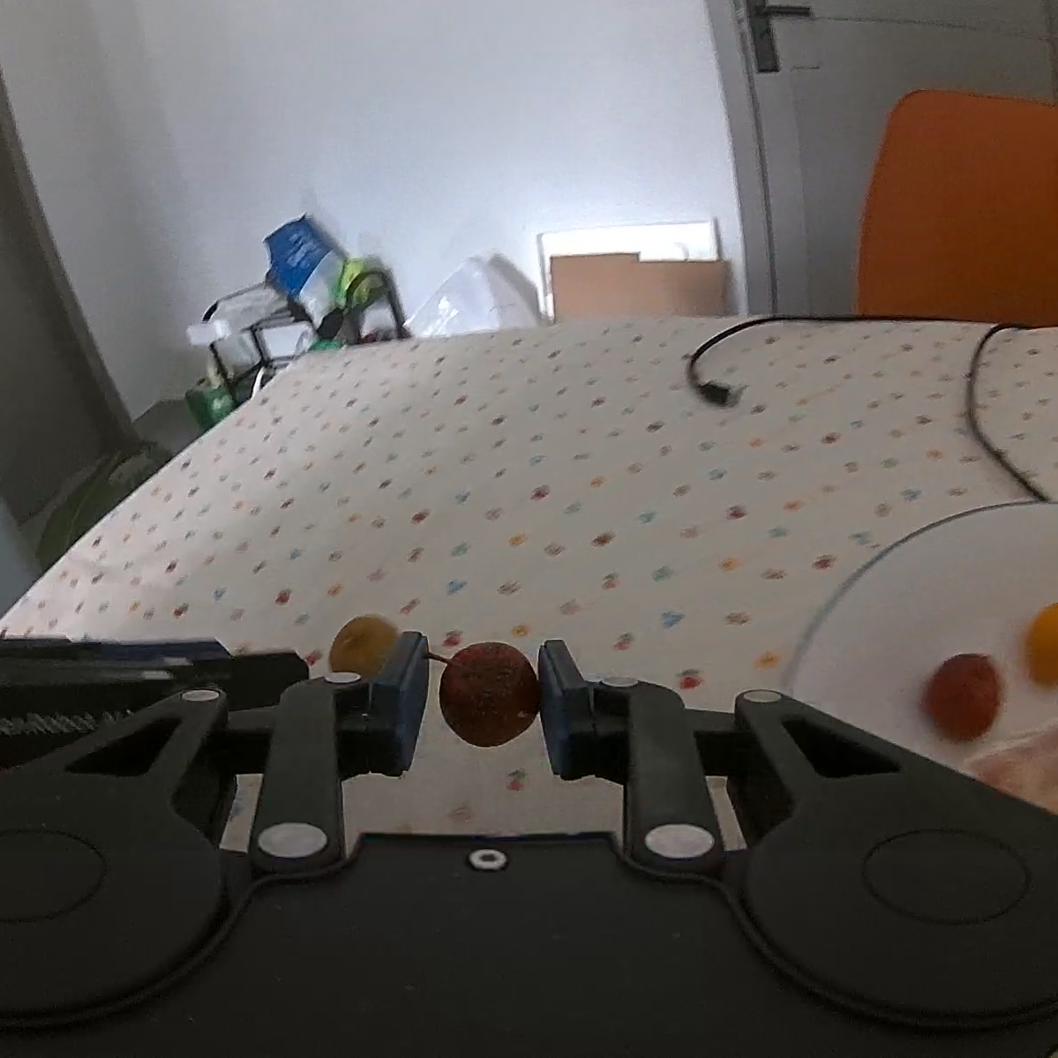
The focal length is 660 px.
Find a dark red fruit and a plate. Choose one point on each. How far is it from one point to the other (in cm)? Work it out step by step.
Dark red fruit: pixel (491, 697), depth ≈ 12.3 cm
Plate: pixel (961, 586), depth ≈ 16.5 cm
Difference across the image ≈ 14.6 cm
Depth difference = 16.5 − 12.3 = 4.2 cm
Distance = √(difference across the image² + depth difference²) = √(14.6² + 4.2²) = 15.2 cm
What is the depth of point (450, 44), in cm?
141.0
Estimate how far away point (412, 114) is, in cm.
156.1
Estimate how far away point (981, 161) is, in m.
0.418
